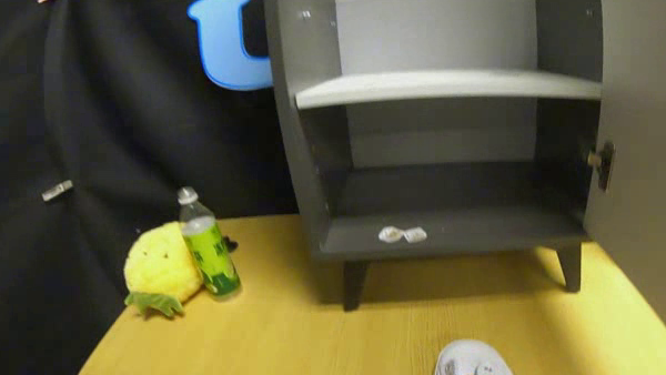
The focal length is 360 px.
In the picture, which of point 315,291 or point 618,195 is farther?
point 315,291

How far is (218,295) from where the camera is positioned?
1.841 ft

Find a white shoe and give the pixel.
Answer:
[477, 360]

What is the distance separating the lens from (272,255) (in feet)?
2.208

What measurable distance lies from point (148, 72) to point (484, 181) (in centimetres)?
76.7

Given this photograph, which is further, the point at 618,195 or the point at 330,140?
the point at 330,140

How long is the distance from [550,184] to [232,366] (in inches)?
23.04

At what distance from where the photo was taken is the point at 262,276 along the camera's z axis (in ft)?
2.015

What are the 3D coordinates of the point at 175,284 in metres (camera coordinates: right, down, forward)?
(-0.269, 0.168, 0.547)

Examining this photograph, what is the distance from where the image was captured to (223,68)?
0.696m

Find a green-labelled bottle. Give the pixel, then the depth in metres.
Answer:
(207,246), 0.524 metres

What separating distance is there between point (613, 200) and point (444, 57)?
41.0 cm

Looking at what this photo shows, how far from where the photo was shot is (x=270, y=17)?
0.323m

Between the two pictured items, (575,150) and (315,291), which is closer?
(575,150)

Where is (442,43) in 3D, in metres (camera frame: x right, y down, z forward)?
(0.172, -0.297, 0.577)

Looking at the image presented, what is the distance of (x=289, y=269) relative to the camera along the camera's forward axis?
2.043 ft

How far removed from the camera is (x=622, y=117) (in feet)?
0.895

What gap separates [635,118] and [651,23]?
0.111 meters

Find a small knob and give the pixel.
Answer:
(603, 164)

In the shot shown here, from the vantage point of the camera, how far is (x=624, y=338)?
1.022 feet

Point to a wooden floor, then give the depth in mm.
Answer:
[262,370], 411 mm

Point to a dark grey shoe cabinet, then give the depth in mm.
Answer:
(295, 102), 369 mm

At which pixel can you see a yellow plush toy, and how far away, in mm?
(160, 265), 543 mm
